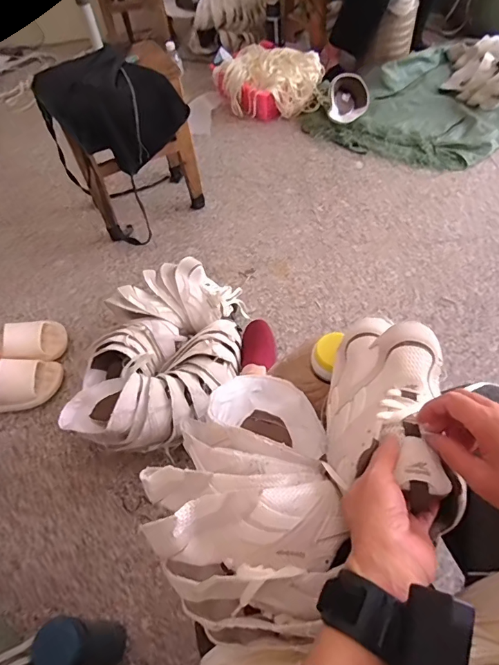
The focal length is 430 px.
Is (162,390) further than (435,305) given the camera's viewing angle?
No

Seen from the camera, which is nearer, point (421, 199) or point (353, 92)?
point (421, 199)

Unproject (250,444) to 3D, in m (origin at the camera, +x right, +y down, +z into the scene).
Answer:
(0.001, 0.114, 0.435)

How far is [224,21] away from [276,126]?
62.5 centimetres

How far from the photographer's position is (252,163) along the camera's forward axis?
4.791 ft

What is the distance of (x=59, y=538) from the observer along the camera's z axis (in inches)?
32.22

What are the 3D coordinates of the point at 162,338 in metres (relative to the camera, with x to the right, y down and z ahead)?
(-0.195, 0.013, 0.944)

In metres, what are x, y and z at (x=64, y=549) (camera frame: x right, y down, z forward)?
(-0.351, 0.411, 0.807)

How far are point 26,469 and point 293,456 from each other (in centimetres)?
70.7

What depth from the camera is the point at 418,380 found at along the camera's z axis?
437mm

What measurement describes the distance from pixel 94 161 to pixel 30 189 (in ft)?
1.72

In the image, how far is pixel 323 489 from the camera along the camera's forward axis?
1.345 feet

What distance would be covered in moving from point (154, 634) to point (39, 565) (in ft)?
0.82

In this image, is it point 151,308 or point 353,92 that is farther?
point 353,92

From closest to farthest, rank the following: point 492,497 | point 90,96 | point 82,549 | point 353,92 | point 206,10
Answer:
point 492,497
point 82,549
point 90,96
point 353,92
point 206,10

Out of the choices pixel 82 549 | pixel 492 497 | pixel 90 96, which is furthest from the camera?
pixel 90 96

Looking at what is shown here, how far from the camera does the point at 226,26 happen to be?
1797 millimetres

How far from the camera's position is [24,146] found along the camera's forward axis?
62.96 inches

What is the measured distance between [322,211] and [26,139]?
119.2cm

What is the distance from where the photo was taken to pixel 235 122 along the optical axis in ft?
5.29

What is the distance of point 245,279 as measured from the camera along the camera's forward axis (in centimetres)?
116.3

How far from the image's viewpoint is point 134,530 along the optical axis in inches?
32.33

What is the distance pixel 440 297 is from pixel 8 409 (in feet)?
3.51
